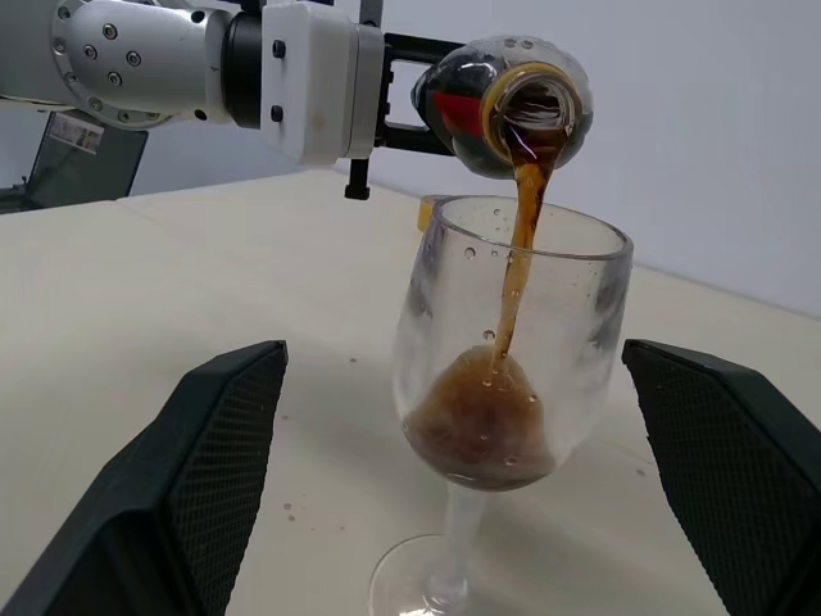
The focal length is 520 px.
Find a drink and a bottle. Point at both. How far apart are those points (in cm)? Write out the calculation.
Drink: at (471, 445), depth ≈ 15.3 cm
Bottle: at (494, 77), depth ≈ 14.8 cm
Gap in the image plane ≈ 10.8 cm
Depth gap = 15.3 - 14.8 = 0.5 cm
Distance = √(gap in the image plane² + depth gap²) = √(10.8² + 0.5²) = 10.8 cm
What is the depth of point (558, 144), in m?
0.150
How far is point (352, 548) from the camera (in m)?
0.225
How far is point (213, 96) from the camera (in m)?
0.209
